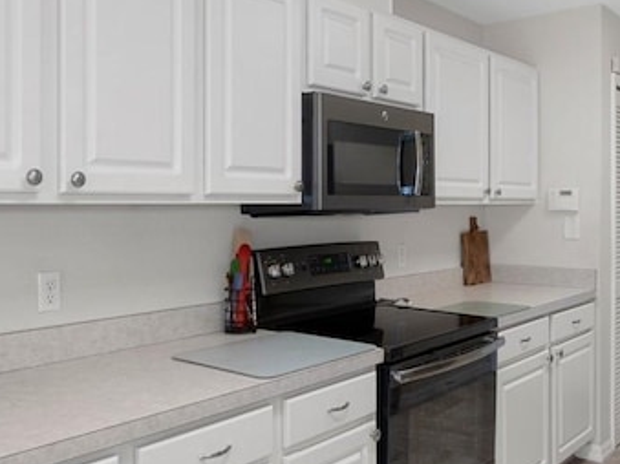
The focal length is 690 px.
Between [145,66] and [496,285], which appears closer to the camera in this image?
[145,66]

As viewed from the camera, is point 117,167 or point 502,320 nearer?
point 117,167

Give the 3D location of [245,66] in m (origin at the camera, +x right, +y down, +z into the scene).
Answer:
(-0.19, -0.49, 2.06)

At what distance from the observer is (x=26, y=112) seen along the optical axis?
158 centimetres

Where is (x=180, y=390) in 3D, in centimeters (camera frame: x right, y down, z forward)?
(-31, 38, 166)

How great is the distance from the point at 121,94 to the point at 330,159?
770 mm

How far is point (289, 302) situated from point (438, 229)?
4.38 ft

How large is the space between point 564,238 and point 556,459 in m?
1.17

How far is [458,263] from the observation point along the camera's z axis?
3.81 m

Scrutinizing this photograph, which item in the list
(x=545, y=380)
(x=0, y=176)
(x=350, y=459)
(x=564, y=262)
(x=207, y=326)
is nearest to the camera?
(x=0, y=176)

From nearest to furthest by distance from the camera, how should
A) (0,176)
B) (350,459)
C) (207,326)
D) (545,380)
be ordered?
1. (0,176)
2. (350,459)
3. (207,326)
4. (545,380)

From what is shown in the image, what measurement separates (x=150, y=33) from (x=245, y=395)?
3.16 feet

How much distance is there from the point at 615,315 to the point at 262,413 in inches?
106

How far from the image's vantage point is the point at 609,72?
12.0 ft

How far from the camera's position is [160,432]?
4.91ft

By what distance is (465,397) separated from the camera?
96.7 inches

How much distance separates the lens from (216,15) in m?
1.97

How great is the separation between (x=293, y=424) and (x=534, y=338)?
5.13ft

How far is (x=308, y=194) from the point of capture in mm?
2262

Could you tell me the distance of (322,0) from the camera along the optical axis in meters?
2.31

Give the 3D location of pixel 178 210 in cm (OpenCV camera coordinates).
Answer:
(-44, -7, 230)

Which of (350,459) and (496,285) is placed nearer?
(350,459)

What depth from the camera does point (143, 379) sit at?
5.80 ft
